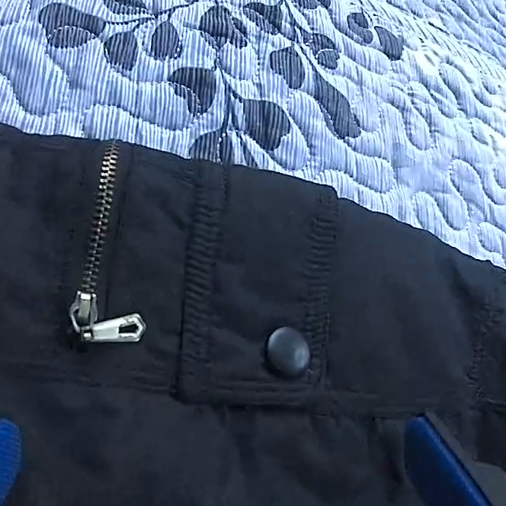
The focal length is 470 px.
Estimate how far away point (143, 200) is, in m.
0.159
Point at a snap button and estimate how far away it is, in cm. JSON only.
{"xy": [286, 351], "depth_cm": 16.7}
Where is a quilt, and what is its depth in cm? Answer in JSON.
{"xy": [209, 17], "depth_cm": 18.2}
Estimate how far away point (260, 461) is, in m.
0.164
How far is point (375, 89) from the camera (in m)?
0.206
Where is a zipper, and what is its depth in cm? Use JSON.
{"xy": [99, 245], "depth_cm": 15.4}
